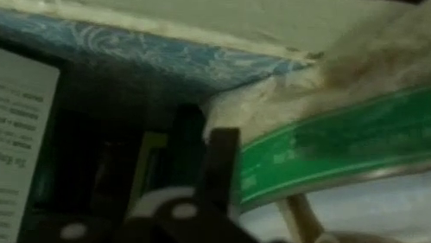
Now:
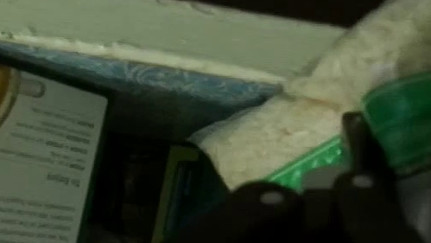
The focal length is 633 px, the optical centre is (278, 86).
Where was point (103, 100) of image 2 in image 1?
[54, 72]
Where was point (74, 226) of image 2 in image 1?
[17, 212]
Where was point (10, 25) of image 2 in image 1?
out of view
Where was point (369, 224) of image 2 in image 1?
on the gripper
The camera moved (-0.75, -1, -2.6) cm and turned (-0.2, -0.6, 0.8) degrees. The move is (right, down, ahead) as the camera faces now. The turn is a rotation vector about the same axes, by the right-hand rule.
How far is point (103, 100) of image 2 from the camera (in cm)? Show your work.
Match in image 1: (54, 72)
Lens distortion: small
Without the rotation = (54, 72) rotated by (0.2, 0.6, -0.8) degrees = (61, 73)
Parallax in x = 61 - 103 = -42 px
Pixels from centre = 61 - 278 = -217 px
Depth = (focal length * move right - pixels from centre * move ahead) / parallax = (633 * (-0.75) - (-217) * (-2.6)) / (-42) = (-474.75 - 564.2) / (-42) = -1038.95 / (-42) = 24.7 cm
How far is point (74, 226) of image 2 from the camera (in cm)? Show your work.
Match in image 1: (17, 212)
Lens distortion: small
Without the rotation = (17, 212) rotated by (0.2, 0.6, -0.8) degrees = (27, 213)
Parallax in x = 27 - 74 = -47 px
Pixels from centre = 27 - 278 = -251 px
Depth = (focal length * move right - pixels from centre * move ahead) / parallax = (633 * (-0.75) - (-251) * (-2.6)) / (-47) = (-474.75 - 652.6) / (-47) = -1127.35 / (-47) = 24.0 cm
